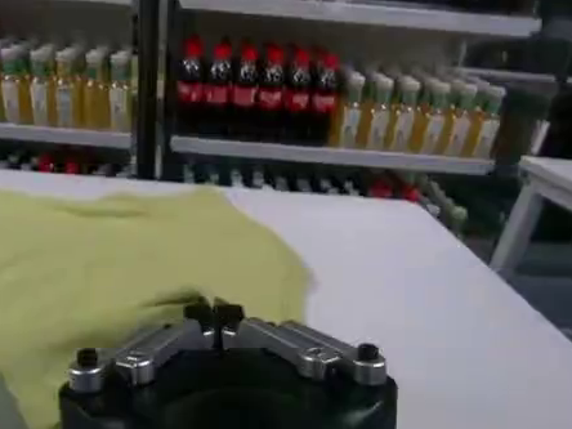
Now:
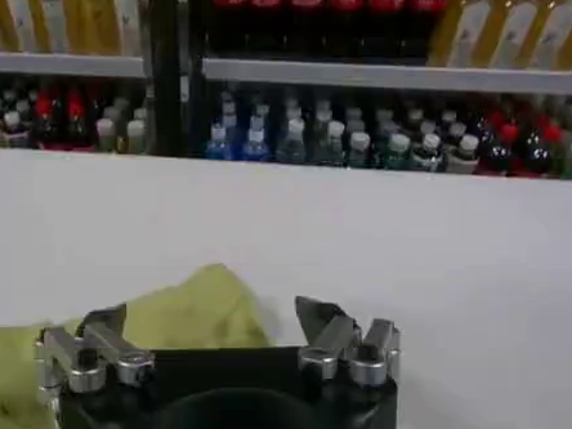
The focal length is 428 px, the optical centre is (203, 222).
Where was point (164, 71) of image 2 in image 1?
[144, 142]
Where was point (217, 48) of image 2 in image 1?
[181, 131]
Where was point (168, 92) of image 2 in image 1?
[146, 157]
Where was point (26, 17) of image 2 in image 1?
[42, 101]
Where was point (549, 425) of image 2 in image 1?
[331, 271]
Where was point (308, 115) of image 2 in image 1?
[247, 180]
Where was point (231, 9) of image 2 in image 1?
[192, 104]
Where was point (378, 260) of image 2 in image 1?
[270, 224]
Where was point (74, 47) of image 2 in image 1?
[76, 124]
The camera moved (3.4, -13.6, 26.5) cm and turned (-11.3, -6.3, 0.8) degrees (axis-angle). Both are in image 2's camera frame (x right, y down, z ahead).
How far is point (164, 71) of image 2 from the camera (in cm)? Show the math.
In image 1: (144, 142)
Lens distortion: small
Corrected for the turn = (144, 142) rotated by (11.3, 6.3, -0.8) degrees = (188, 52)
Disparity in x = 188 - 164 = 24 px
Pixels from centre = 188 - 203 = -15 px
Depth = (focal length * move right - pixels from centre * move ahead) / disparity = (428 * 3.4 - (-15) * 26.5) / 24 = (1455.2 - (-397.5)) / 24 = 1852.7 / 24 = 77.2 cm
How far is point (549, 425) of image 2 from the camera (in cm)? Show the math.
In image 1: (331, 271)
Lens distortion: small
Corrected for the turn = (331, 271) rotated by (11.3, 6.3, -0.8) degrees = (384, 184)
Disparity in y = 184 - 425 = -241 px
Pixels from centre = 184 - 222 = -38 px
Depth = (focal length * move down - pixels from centre * move ahead) / disparity = (428 * (-13.6) - (-38) * 26.5) / (-241) = (-5820.8 - (-1007)) / (-241) = -4813.8 / (-241) = 20.0 cm
